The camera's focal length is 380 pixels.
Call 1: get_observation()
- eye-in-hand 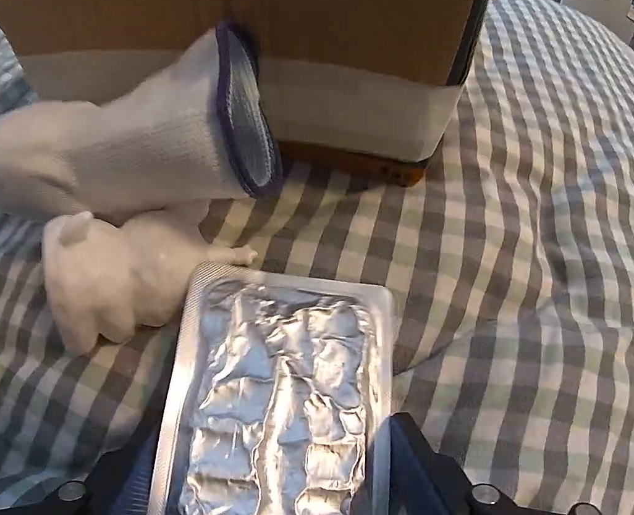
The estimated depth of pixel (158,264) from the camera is 117 millimeters.
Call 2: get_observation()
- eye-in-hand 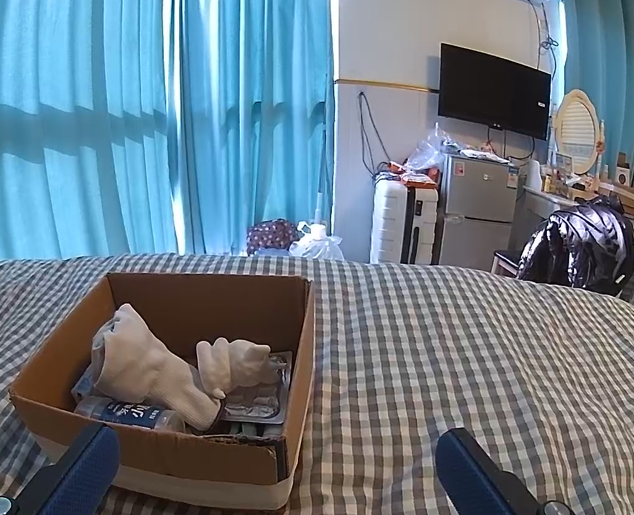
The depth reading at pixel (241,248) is 2393 millimeters.
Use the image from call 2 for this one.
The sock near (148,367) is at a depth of 272 millimeters.
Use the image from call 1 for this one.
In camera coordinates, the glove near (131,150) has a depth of 104 millimeters.
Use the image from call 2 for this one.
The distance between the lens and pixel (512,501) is 61 millimeters.
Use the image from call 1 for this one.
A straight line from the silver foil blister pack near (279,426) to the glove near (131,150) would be 92 millimeters long.
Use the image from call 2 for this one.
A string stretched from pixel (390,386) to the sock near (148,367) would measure 235 millimeters.
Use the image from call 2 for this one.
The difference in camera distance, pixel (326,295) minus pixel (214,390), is 211 millimeters.
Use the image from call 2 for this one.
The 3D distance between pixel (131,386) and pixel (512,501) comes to 278 millimeters.
